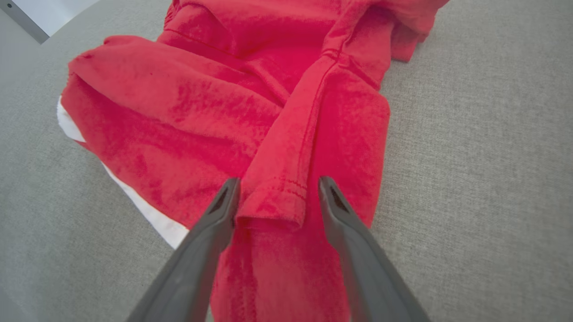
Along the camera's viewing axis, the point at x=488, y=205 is 11.1 centimetres out.
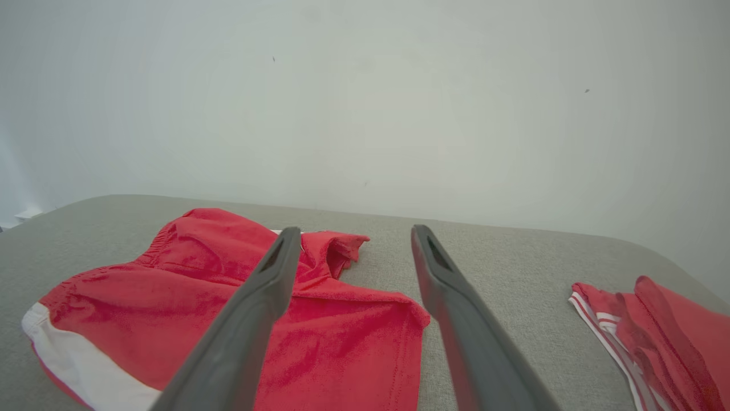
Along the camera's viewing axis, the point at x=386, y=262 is 32.8 centimetres out.
